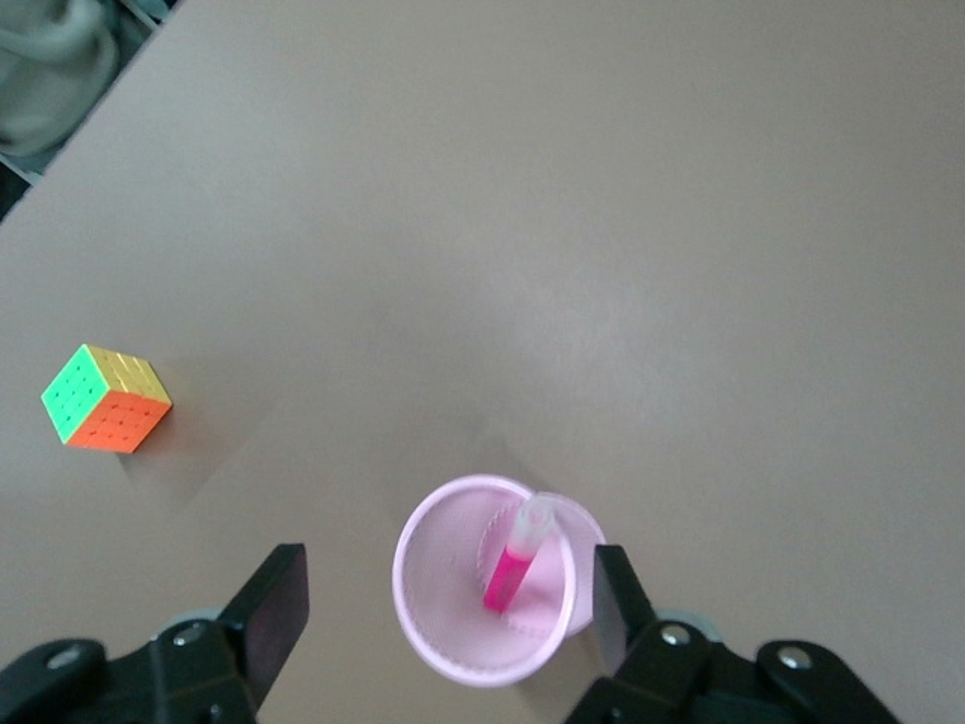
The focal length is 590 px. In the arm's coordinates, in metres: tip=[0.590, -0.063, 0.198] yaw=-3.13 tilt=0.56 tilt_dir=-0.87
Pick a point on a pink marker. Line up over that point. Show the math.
Pink marker: pixel (534, 519)
Going straight down, the gripper lands at: (598, 578)
Gap right in the picture ≈ -0.002 m
Gap up in the picture ≈ 0.026 m
Picture right, in the arm's axes = (cos(yaw), sin(yaw)) = (cos(-3.13), sin(-3.13)) = (-1.000, -0.012)
Picture up, in the arm's axes = (-sin(yaw), cos(yaw)) = (0.012, -1.000)
Move = gap right · picture right + gap up · picture up = -0.002 · (-1.000, -0.012) + 0.026 · (0.012, -1.000) = (0.002, -0.026) m
Target = tip + move = (0.590, -0.063) + (0.002, -0.026) = (0.592, -0.089) m
Length of the move = √(0.002² + (-0.026)²) = 0.026 m
Lined up before the move (within 0.02 m)? 0.026 ≥ 0.02, so no
